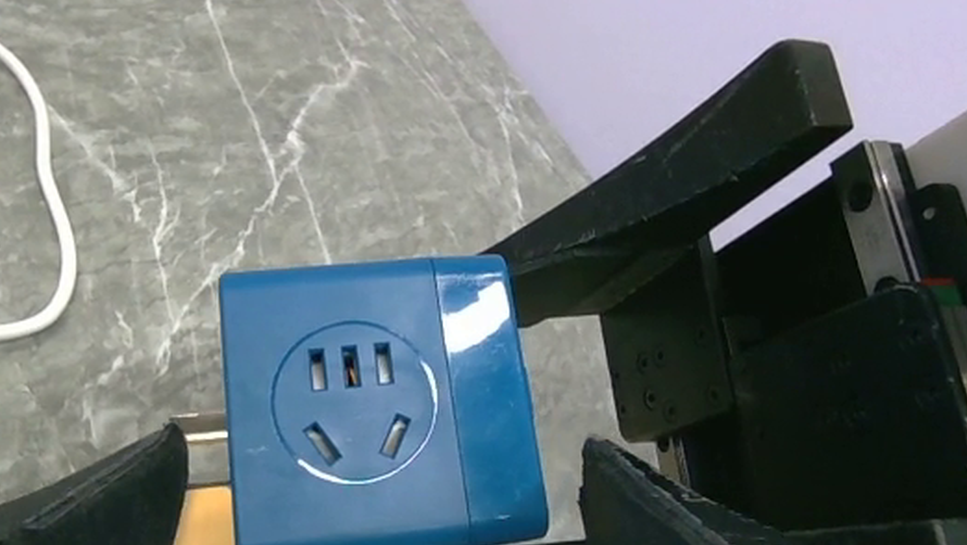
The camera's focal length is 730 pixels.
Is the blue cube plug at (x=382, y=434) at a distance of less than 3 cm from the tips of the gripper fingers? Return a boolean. true
